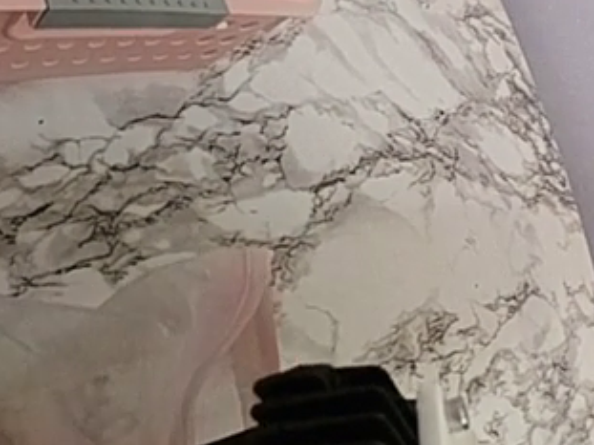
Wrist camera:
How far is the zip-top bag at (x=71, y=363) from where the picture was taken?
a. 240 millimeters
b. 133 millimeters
a
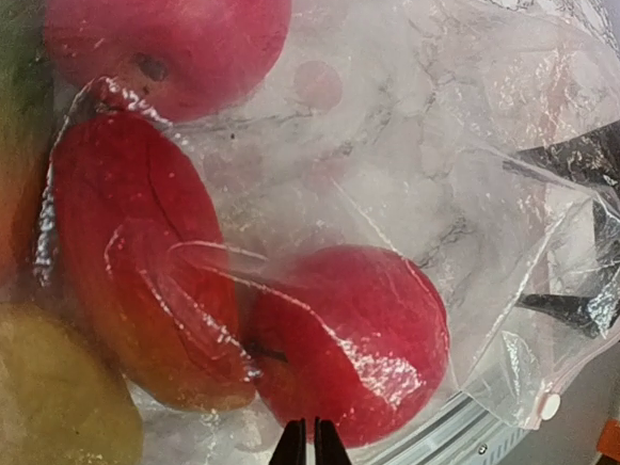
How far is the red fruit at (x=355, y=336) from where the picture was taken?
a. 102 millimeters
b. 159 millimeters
a
